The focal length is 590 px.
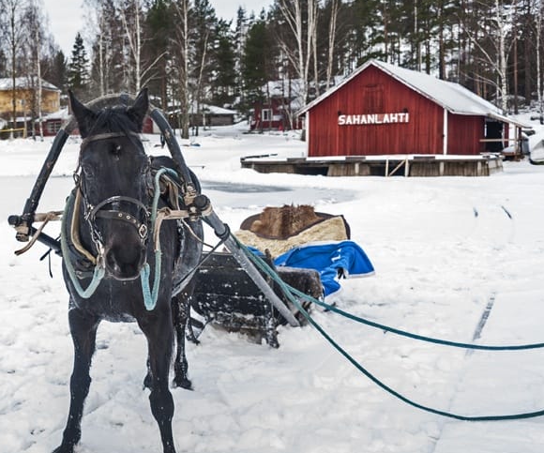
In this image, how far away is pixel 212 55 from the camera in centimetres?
6021

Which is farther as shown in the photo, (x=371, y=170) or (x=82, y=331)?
(x=371, y=170)

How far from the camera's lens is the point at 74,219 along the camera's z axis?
10.2 ft

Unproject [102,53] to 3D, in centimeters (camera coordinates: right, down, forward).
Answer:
(-1143, -1165, 3970)

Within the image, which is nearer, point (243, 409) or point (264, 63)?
point (243, 409)

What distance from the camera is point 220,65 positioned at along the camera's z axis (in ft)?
204

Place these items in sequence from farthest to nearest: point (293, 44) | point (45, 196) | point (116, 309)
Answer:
point (293, 44) → point (45, 196) → point (116, 309)

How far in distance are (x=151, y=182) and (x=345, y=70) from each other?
6140cm

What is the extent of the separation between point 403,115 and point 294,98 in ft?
108

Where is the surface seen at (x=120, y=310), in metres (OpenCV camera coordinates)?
(-0.81, 0.45, 3.15)

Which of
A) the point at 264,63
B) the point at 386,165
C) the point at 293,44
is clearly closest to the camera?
the point at 386,165

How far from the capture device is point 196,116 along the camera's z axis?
184 ft

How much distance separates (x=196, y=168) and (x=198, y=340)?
26.6 metres

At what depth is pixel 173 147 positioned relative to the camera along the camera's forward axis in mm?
3511

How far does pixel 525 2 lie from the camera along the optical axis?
53083mm

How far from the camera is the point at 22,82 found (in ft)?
186

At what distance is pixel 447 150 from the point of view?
28425 millimetres

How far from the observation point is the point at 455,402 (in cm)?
402

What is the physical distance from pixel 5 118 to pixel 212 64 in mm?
22904

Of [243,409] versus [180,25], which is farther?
[180,25]

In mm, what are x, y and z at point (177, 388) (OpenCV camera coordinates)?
(-693, 1193, 4341)

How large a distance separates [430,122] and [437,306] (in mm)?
23599

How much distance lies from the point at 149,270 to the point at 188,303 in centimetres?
165
